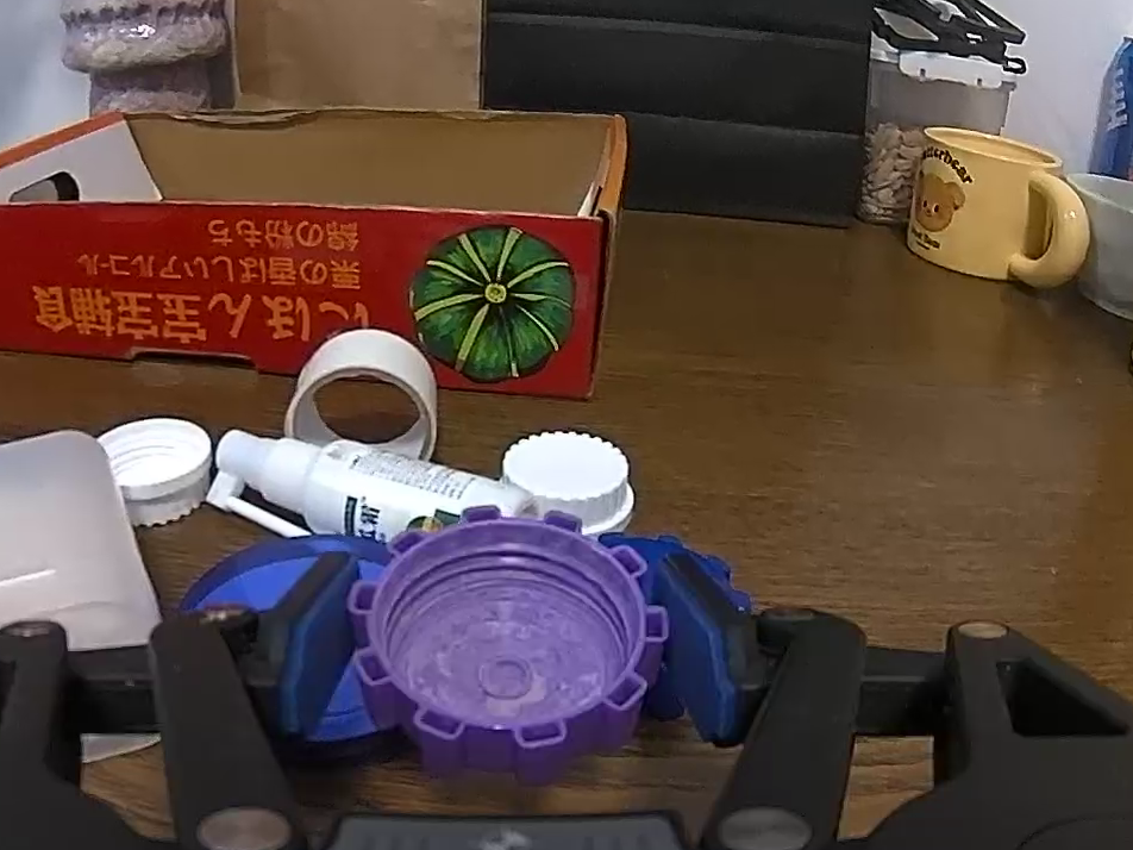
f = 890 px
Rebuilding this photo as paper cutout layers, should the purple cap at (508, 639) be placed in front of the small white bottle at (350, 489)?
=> yes
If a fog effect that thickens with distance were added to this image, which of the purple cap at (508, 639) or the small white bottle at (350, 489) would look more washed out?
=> the small white bottle
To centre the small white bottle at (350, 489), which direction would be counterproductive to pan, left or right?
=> right
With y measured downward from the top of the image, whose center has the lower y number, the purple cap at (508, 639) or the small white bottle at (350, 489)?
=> the small white bottle
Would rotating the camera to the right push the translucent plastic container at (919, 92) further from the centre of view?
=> no
